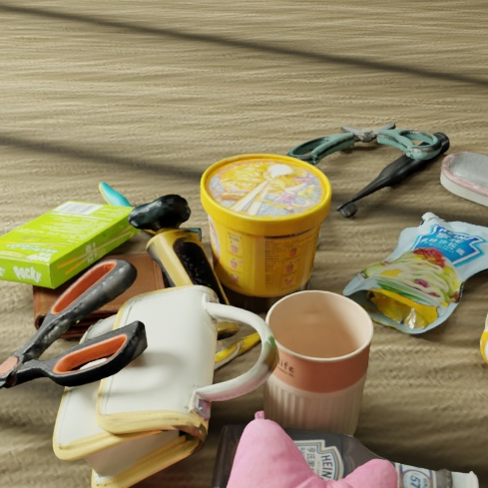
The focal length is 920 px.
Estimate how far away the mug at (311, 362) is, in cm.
73.7
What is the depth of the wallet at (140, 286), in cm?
84.8
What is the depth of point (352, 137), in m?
1.065
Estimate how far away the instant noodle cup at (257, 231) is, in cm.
85.9
